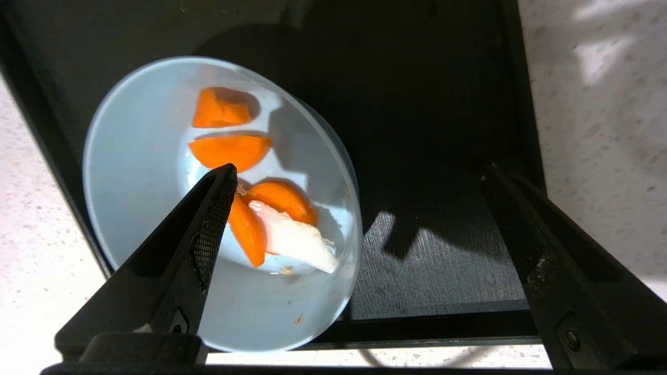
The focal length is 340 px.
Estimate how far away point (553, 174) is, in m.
0.139
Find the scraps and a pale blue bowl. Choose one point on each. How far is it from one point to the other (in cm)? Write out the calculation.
Scraps: pixel (232, 151), depth ≈ 14.8 cm
Pale blue bowl: pixel (141, 157), depth ≈ 14.6 cm
Offset across the image ≈ 3.9 cm
Depth offset = 14.8 - 14.6 = 0.2 cm
Total distance = √(offset across the image² + depth offset²) = √(3.9² + 0.2²) = 3.9 cm
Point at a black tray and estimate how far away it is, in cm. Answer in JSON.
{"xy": [437, 104], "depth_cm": 14.1}
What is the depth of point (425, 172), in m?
0.151
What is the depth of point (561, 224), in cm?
8.8
